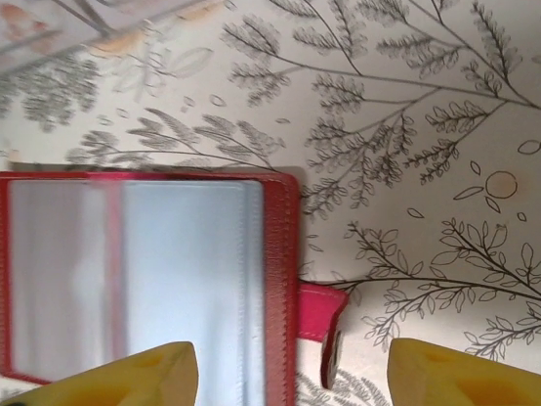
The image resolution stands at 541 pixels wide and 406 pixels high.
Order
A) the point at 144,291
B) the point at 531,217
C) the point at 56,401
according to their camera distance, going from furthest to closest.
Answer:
the point at 144,291
the point at 531,217
the point at 56,401

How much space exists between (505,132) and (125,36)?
0.15 meters

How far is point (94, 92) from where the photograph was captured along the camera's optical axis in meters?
0.18

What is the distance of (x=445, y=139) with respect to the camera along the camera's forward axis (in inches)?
4.85

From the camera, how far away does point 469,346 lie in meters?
0.12

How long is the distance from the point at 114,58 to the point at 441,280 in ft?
0.53

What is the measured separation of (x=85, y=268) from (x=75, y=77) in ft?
0.29

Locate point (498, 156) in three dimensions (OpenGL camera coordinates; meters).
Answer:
(0.072, 0.015, -0.118)

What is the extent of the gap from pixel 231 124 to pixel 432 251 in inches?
3.47

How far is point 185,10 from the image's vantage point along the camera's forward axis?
0.515 ft

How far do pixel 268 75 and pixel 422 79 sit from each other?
0.183ft

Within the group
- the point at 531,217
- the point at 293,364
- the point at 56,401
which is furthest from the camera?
the point at 293,364

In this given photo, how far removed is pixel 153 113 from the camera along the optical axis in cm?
16.6

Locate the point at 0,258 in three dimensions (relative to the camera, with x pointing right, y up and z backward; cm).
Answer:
(-13.4, -2.8, -19.3)

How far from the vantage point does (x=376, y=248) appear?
5.24 inches

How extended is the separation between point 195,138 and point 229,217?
3.6 centimetres

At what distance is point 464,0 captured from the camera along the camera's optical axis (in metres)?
0.12

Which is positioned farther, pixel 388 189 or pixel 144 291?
pixel 144 291

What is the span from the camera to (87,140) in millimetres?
180

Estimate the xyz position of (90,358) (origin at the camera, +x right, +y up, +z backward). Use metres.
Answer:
(-0.087, -0.075, -0.186)

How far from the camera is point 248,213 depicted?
148 millimetres

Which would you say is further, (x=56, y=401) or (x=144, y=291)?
(x=144, y=291)

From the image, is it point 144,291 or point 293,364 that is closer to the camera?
point 293,364
